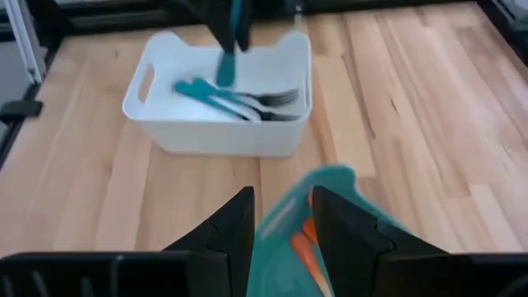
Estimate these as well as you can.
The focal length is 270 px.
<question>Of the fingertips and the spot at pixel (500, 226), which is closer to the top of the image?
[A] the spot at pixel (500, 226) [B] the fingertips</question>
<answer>B</answer>
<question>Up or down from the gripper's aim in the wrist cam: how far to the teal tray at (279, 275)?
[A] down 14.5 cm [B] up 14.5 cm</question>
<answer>A</answer>
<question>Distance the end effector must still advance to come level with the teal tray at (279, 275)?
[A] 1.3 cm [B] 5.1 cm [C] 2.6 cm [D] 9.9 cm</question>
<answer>D</answer>
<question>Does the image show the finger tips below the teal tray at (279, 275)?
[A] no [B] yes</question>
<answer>A</answer>
